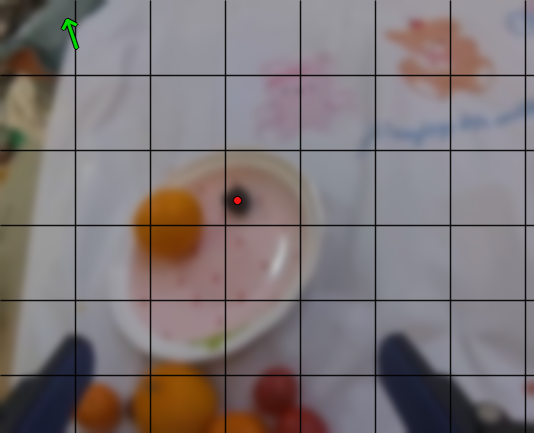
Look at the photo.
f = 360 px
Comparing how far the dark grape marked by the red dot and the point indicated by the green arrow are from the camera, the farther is the point indicated by the green arrow.
